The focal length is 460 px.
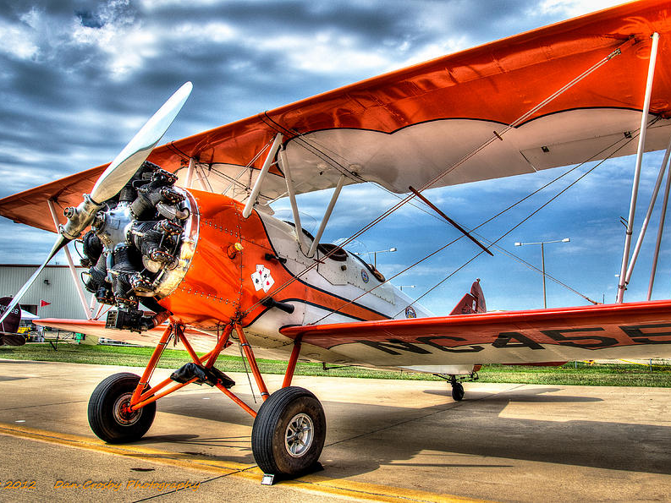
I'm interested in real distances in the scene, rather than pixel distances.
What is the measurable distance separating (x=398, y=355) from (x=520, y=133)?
2792 mm

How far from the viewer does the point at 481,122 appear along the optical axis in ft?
15.6

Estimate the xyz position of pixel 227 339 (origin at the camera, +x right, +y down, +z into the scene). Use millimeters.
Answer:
(-1040, 847, 4513)

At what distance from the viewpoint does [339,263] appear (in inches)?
235

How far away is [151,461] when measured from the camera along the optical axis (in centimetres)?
401

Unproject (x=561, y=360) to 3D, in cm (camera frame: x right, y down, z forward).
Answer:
(218, 105, 440)

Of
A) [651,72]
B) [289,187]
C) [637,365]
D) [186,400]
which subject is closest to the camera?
[651,72]

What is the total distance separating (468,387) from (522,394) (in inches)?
77.7

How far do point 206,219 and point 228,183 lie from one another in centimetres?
241

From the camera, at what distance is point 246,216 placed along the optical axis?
4.65 metres

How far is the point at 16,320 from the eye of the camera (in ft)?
62.9

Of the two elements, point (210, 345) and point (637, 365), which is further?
point (637, 365)

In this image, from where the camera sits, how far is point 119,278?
4.04m

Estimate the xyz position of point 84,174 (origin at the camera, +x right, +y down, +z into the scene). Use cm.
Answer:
(-327, -100, 616)

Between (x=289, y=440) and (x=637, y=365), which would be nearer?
(x=289, y=440)

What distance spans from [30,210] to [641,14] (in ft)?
25.8

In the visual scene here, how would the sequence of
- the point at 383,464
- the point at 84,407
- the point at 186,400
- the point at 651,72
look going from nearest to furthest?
the point at 651,72, the point at 383,464, the point at 84,407, the point at 186,400

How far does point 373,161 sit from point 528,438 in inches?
145

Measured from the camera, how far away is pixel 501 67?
12.5 ft

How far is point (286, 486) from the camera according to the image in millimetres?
3380

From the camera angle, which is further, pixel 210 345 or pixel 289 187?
pixel 210 345

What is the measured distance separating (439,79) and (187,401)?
6.85 metres

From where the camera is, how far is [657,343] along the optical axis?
3.53 m
